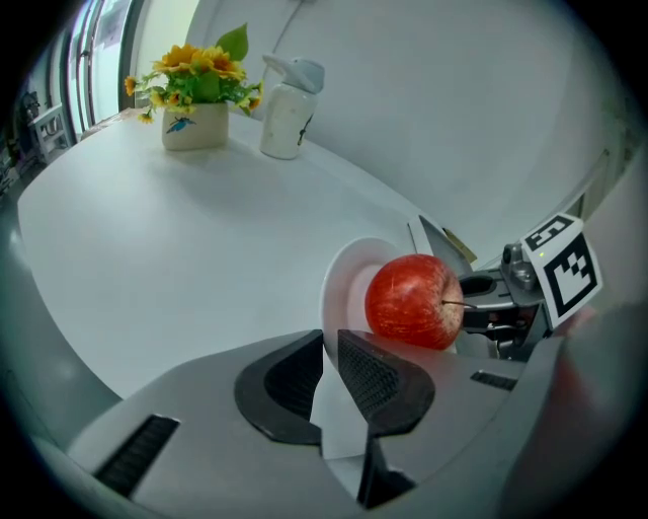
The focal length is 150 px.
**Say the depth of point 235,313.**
about 10.3 centimeters

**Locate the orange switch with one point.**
No orange switch in view, so I can't say.

